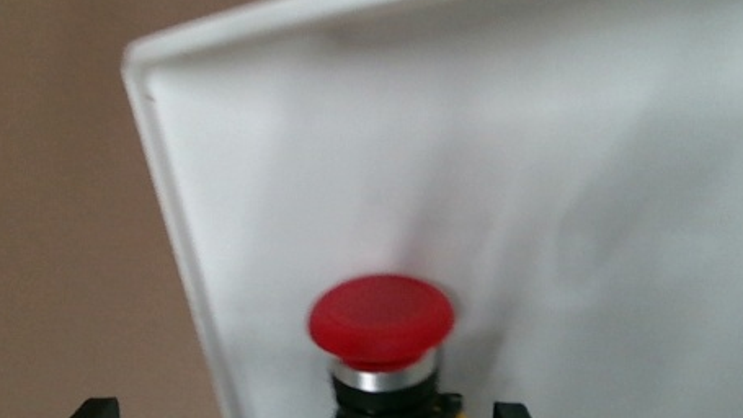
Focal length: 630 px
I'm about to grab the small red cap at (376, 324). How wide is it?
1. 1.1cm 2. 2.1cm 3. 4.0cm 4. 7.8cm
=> 3
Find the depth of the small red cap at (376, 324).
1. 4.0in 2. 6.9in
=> 2
